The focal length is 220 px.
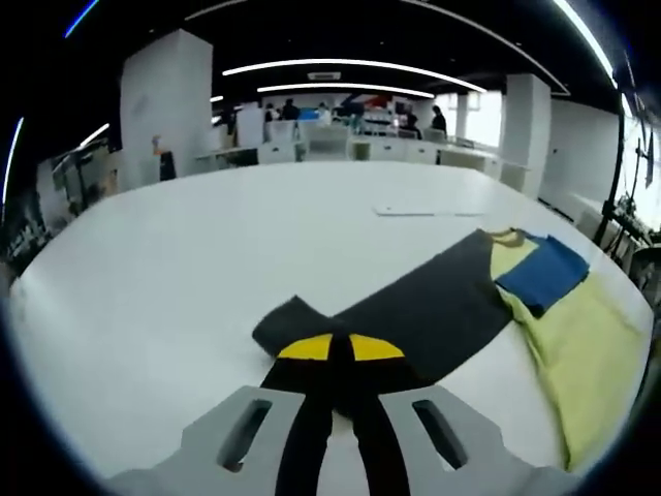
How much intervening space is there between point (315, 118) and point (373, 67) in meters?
4.033

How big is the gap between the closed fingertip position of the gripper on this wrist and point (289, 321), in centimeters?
4.4

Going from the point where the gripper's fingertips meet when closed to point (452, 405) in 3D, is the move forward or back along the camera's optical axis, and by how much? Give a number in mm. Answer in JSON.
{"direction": "back", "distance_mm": 76}

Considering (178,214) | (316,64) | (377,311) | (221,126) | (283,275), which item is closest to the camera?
(377,311)

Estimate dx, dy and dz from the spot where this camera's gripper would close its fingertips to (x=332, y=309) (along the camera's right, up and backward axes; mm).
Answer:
(-5, -18, -94)

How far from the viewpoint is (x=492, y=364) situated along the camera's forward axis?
0.145 m

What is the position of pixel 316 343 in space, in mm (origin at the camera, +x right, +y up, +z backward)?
(-11, -50, -102)

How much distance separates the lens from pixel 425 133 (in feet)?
11.435

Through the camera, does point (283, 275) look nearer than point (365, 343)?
No

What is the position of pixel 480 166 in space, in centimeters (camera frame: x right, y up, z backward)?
(192.3, 103.5, -240.4)

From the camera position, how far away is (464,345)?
16.9cm

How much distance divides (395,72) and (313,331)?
6743mm

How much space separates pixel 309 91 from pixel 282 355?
7.047m

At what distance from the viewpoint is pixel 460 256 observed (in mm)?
296

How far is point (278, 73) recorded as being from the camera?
466.8 cm

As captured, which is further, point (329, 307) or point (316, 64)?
point (316, 64)

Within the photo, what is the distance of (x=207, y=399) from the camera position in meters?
0.120

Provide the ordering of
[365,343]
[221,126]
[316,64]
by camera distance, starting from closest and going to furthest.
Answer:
[365,343] → [221,126] → [316,64]

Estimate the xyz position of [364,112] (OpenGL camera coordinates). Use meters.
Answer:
(0.695, 3.667, -5.350)

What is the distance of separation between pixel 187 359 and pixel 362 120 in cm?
616.7

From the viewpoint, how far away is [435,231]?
36.7 centimetres

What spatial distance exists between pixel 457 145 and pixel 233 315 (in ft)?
15.115

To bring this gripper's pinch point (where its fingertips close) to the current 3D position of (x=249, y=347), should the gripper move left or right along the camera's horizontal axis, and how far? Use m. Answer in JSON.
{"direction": "left", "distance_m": 0.080}

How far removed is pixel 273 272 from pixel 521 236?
18.94 inches

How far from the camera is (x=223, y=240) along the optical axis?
1.107 feet

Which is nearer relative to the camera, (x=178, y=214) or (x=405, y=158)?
(x=178, y=214)

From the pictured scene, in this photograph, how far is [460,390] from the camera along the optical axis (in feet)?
0.430
